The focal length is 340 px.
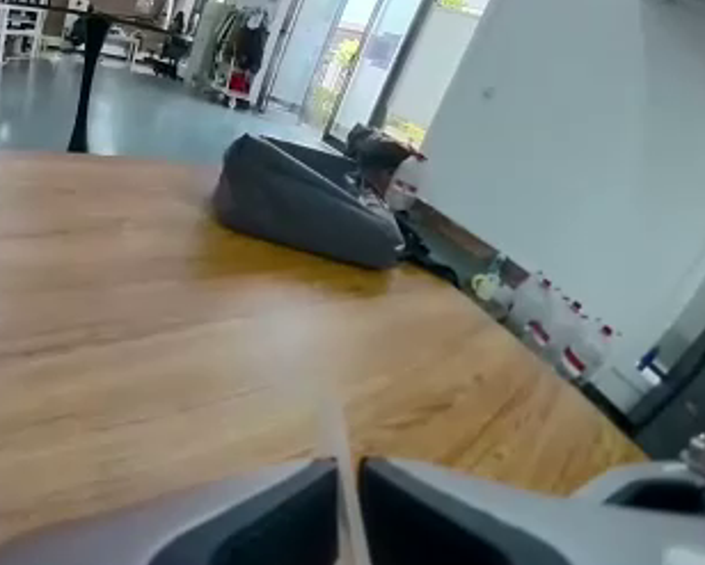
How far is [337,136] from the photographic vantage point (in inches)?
159.64

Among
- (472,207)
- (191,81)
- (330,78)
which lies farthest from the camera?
(191,81)

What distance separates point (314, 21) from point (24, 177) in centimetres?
479.4

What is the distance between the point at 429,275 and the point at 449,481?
0.586 m

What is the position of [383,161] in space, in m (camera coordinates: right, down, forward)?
(0.276, -1.074, 2.956)

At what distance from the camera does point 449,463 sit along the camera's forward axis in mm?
289

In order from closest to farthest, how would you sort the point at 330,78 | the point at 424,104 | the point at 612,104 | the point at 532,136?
the point at 612,104
the point at 532,136
the point at 424,104
the point at 330,78

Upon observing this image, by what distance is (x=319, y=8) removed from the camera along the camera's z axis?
381.1 centimetres

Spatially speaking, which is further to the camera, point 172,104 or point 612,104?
point 172,104

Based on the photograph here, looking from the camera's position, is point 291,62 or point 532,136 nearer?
point 532,136

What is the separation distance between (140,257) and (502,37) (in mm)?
3098

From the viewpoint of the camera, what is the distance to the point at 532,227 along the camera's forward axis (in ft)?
7.702

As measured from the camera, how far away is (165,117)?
3.043 metres

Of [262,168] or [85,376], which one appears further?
[262,168]

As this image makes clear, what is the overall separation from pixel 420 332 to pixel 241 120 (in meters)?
4.226

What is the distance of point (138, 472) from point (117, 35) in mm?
7217

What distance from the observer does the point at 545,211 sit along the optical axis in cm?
227.4

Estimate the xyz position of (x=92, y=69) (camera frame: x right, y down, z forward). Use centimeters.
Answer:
(-107.1, -89.6, 109.3)

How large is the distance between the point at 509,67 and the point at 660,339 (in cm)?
222.6

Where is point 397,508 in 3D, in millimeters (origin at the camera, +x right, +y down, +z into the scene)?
(12, 59, 80)

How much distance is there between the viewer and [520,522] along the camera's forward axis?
5.7cm

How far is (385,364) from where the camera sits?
1.223ft

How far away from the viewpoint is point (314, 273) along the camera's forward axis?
1.574 feet
